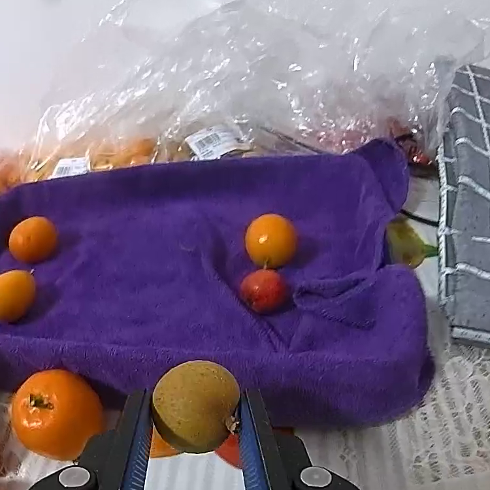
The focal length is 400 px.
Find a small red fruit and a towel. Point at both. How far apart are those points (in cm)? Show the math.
Small red fruit: pixel (264, 290), depth ≈ 20.7 cm
Towel: pixel (174, 285), depth ≈ 25.1 cm
Gap in the image plane ≈ 4.8 cm
Depth gap = 25.1 − 20.7 = 4.4 cm
Total distance = √(gap in the image plane² + depth gap²) = √(4.8² + 4.4²) = 6.5 cm
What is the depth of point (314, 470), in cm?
7.7
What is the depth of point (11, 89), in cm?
45.8
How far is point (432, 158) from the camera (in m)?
0.271
